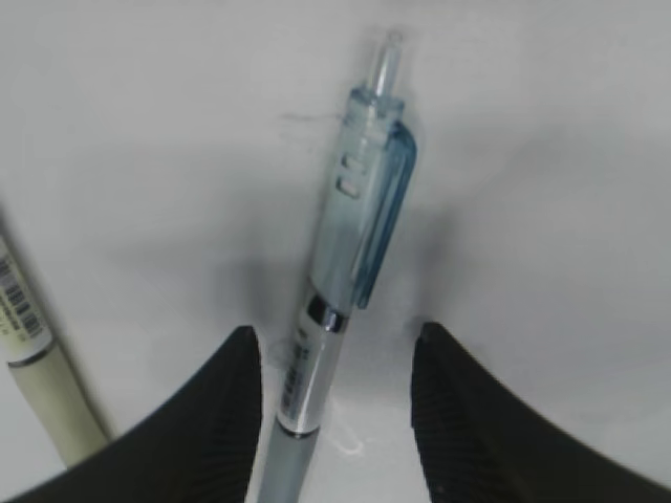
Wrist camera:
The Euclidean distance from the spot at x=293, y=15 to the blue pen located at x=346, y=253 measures 4.8 cm.
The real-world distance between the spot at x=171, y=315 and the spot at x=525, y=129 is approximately 9.4 cm.
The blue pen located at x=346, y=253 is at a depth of 10.9 cm.
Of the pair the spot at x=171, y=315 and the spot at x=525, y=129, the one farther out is the spot at x=171, y=315.
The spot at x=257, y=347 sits 11.2 cm from the camera.
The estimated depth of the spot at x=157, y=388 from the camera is 14.3 cm.
